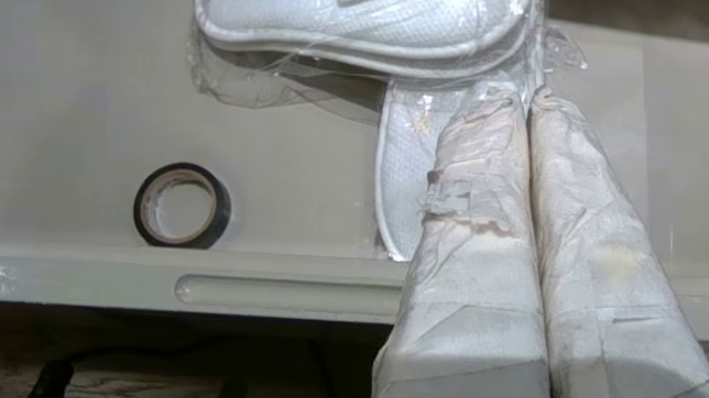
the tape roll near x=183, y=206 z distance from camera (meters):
0.497
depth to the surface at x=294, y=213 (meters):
0.486
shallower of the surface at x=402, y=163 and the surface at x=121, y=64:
surface at x=402, y=163
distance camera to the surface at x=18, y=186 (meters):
0.519
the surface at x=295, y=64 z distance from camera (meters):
0.499
